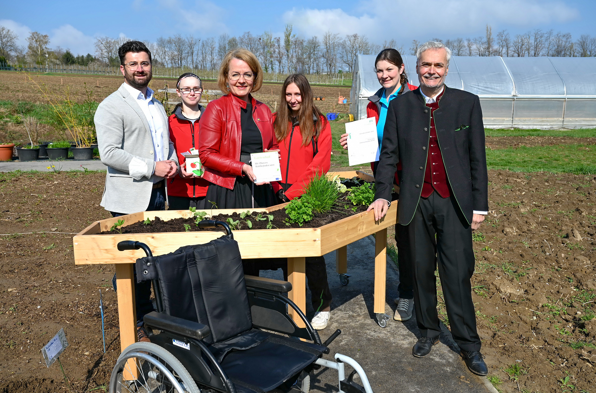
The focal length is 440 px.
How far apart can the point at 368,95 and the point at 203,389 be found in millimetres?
18364

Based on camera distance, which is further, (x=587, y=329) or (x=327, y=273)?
(x=327, y=273)

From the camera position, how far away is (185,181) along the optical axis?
3914 millimetres

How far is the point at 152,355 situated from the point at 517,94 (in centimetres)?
1954

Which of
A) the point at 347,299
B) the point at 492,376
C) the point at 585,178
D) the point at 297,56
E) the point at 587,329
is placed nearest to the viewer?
the point at 492,376

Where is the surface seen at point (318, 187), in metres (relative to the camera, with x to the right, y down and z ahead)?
(0.16, -0.07, 3.39)

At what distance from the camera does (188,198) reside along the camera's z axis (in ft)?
13.0

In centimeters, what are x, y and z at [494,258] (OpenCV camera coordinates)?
(225, 71, 504)

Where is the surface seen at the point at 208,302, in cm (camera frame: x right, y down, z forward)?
(-50, 60, 249)

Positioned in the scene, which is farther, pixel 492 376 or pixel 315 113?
pixel 315 113

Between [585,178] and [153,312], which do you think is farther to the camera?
[585,178]

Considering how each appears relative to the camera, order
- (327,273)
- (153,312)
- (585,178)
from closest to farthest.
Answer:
(153,312), (327,273), (585,178)

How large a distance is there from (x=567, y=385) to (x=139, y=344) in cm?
261

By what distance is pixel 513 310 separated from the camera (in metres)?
3.91

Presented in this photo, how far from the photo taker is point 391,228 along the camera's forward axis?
679cm

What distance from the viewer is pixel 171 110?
478 inches

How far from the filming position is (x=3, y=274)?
4.62 m

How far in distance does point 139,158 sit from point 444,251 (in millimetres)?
2228

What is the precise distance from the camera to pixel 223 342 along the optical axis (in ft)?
8.23

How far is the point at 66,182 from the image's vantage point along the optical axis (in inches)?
361

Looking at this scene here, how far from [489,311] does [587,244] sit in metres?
2.32

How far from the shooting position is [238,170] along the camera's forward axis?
327 centimetres

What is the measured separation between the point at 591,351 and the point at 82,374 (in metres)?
3.54
